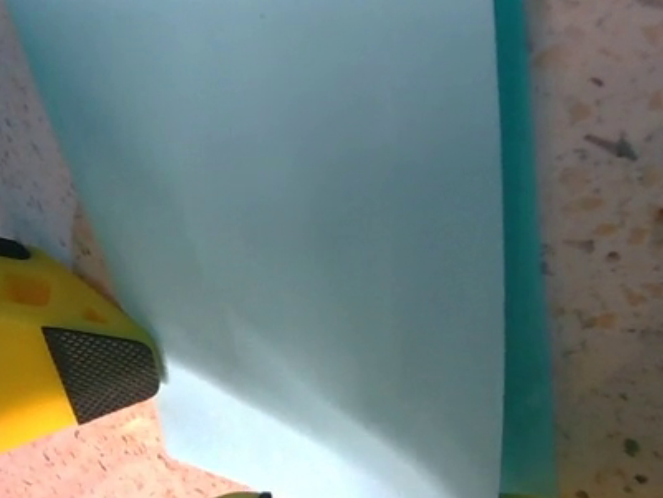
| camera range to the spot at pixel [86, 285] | 14.5 cm |
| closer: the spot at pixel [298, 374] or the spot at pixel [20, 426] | The spot at pixel [298, 374] |
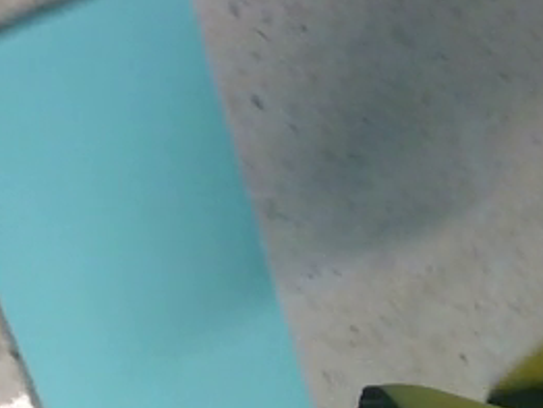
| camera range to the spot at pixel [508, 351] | 40.8 cm |
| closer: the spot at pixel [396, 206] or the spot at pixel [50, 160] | The spot at pixel [50, 160] |
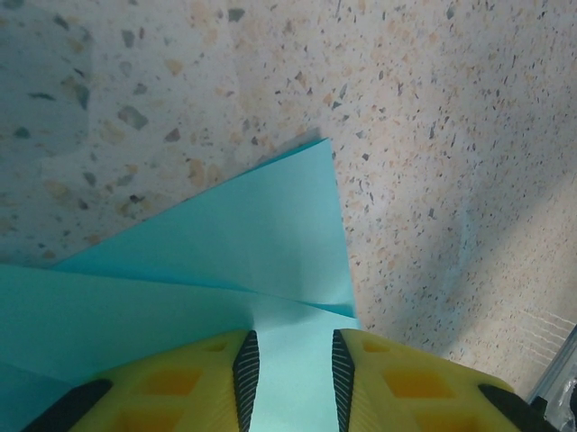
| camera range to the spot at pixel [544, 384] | 42.3 cm |
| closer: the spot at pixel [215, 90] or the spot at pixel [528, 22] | The spot at pixel [215, 90] |
